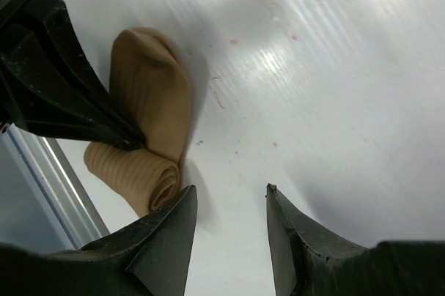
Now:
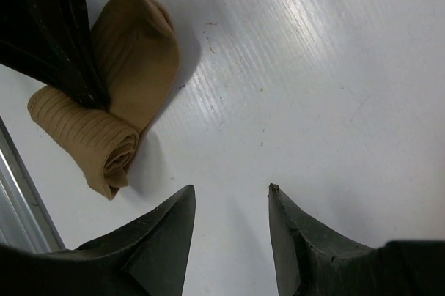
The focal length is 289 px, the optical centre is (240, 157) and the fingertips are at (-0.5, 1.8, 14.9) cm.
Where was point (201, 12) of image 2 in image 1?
[205, 66]
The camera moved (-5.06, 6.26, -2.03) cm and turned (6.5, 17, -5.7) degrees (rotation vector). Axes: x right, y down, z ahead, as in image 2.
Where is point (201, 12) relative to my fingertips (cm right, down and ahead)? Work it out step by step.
Same point in image 1: (205, 66)
Lens distortion: small
Without the rotation = (205, 66) rotated by (-6.5, -17, 5.7) degrees = (123, 88)
Shift in x = 123 − 201 = -78 px
Pixels from centre = 123 − 240 = -117 px
Depth = (focal length × move right − pixels from centre × move ahead) ÷ shift = (289 × (-5.06) − (-117) × (-2.03)) ÷ (-78) = (-1462.34 − 237.51) ÷ (-78) = -1699.85 ÷ (-78) = 21.8 cm
Right of the camera ≈ -2.9 cm
Down from the camera ≈ -11.1 cm
Offset = (right, down, depth) − fingertips = (-2.9, -11.1, 21.8) − (-0.5, 1.8, 14.9) = (-2.4, -12.9, 6.9) cm
Would the fingertips close on that exact spot? no
